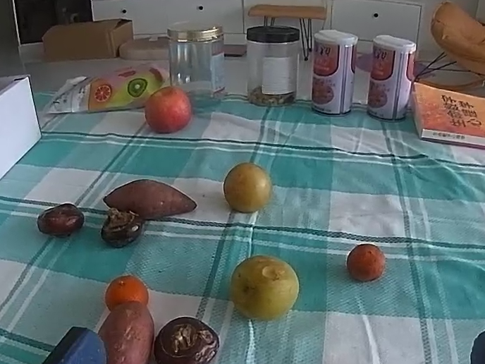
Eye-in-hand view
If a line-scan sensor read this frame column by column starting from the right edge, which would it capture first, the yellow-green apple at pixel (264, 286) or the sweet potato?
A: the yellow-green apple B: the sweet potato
A
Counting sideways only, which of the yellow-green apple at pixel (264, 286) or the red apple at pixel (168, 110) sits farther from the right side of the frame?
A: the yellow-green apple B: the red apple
B
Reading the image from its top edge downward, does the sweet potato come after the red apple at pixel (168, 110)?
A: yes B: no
A
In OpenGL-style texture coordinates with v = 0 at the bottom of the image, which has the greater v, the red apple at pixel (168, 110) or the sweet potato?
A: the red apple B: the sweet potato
A
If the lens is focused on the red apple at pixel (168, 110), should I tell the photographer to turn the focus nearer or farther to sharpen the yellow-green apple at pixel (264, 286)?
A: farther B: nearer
B
